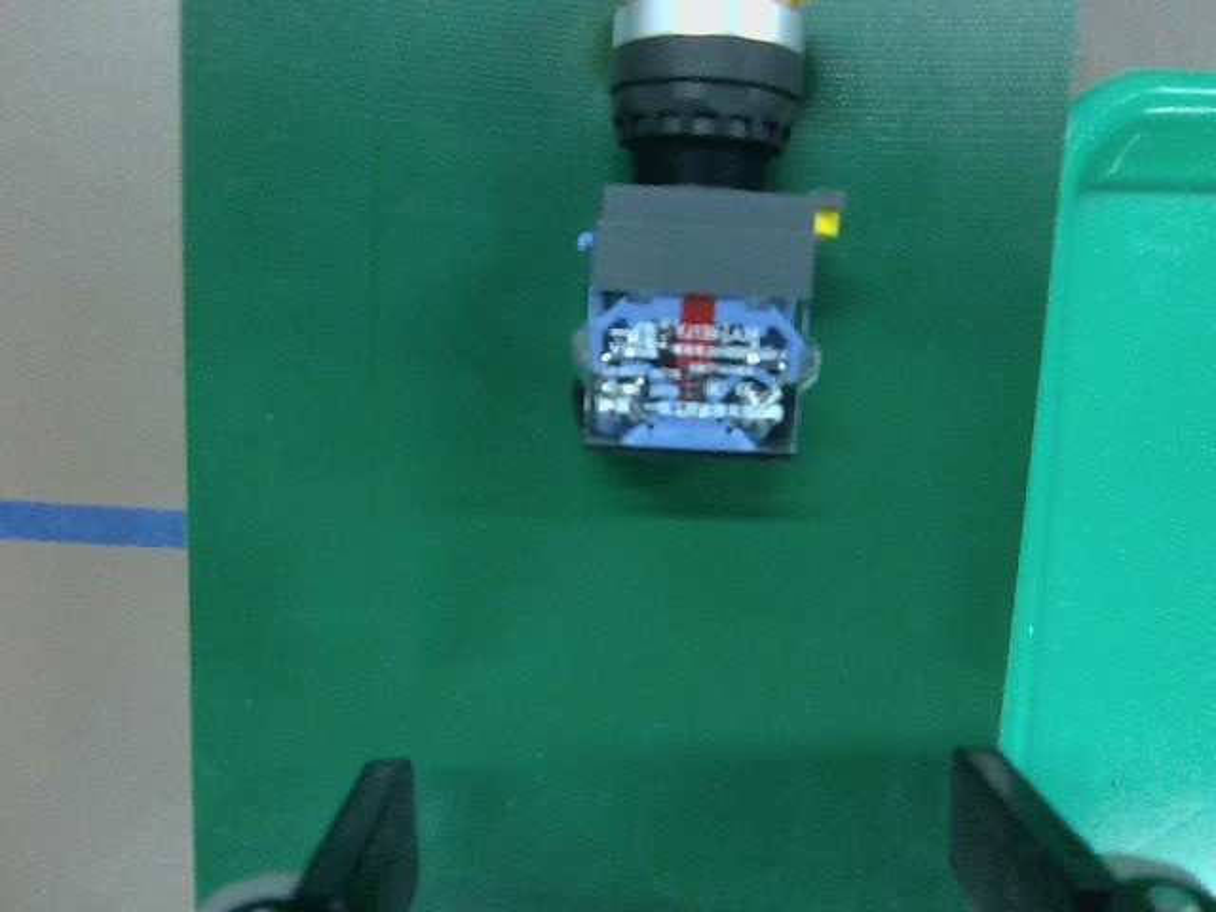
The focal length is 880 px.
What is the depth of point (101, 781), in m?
0.23
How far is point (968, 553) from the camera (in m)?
0.16
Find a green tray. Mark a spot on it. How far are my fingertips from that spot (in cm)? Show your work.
Where the fingertips would meet: pixel (676, 774), depth ≈ 16.0 cm
Green tray: pixel (1112, 665), depth ≈ 24.0 cm
Ahead = object depth - fingertip depth = 24.0 - 16.0 = 8.0 cm
Right of the fingertips ≈ 12.4 cm
Down from the fingertips ≈ 0.0 cm
Straight-line distance = √(ahead² + right² + down²) = √(8.0² + 12.4² + 0.0²) = 14.8 cm
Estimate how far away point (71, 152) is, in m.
0.21
